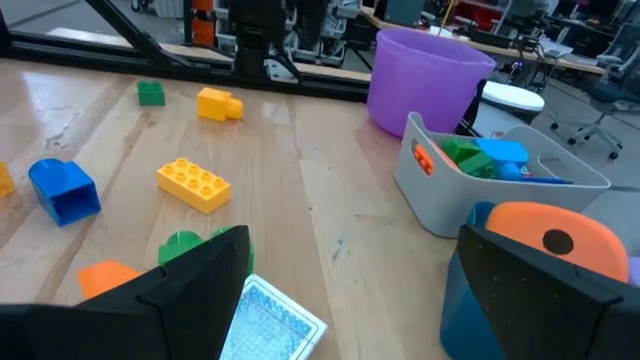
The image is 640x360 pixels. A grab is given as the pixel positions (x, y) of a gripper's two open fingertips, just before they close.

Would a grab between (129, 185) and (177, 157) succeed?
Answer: No

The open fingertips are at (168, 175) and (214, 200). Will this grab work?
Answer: No

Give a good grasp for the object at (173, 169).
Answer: [[161, 211], [211, 167]]

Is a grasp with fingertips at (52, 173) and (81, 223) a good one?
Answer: Yes

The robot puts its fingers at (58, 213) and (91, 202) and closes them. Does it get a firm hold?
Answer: No

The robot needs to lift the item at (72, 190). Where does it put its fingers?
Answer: [[25, 210], [99, 184]]

